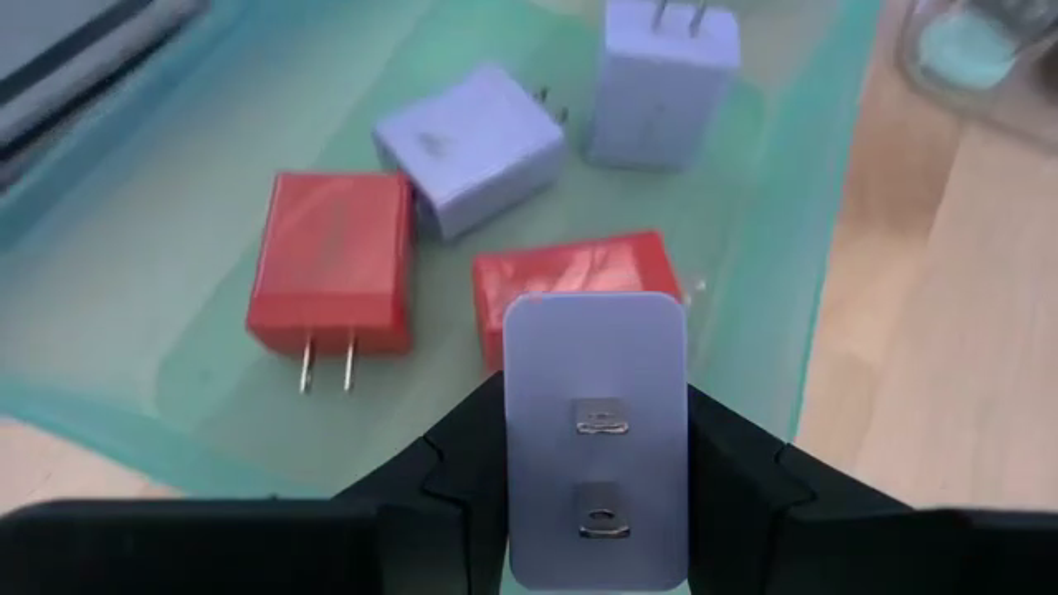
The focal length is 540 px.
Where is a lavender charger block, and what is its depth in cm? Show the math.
Location: (471, 141)
Endpoints: (442, 91), (506, 207)
Size in the image = sqrt((506 - 442)^2 + (207 - 91)^2) = 132 px
True size: about 4.7 cm
Distance = focal length * true size / size in the image = 540 * 4.7 / 132 = 19.2 cm
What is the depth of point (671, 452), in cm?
7.9
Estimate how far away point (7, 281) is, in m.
0.18
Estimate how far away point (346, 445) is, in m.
0.17
